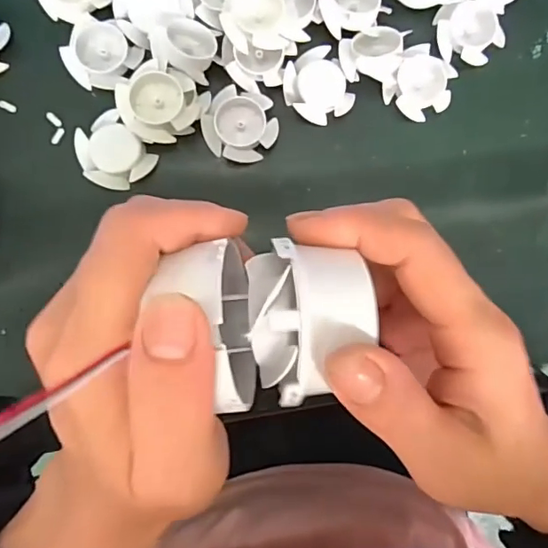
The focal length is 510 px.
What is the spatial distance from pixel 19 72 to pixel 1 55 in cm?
1.2

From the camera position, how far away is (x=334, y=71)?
28.3 centimetres

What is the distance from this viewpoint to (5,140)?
0.289 meters

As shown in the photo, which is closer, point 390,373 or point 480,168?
point 390,373

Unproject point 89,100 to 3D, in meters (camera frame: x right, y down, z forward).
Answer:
(-0.103, -0.100, 0.291)

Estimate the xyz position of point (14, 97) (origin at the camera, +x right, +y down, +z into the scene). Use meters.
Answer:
(-0.143, -0.100, 0.291)

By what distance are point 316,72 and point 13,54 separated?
0.557 ft

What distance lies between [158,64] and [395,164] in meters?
0.142

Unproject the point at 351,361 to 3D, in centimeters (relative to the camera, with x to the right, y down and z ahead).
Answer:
(2.3, 2.4, 14.9)

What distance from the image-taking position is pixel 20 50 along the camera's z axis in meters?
0.292

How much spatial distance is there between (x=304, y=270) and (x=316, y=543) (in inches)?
11.22

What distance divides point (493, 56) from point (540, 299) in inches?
5.80

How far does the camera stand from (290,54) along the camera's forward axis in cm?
28.1

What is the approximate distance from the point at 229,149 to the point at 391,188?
0.095 m

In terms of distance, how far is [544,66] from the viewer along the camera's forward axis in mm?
293

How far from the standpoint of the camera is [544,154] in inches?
11.43

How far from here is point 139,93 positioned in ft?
0.909

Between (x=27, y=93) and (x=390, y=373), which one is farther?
(x=27, y=93)

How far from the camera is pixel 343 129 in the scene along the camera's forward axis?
29.0 centimetres

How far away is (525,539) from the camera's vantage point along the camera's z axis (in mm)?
233
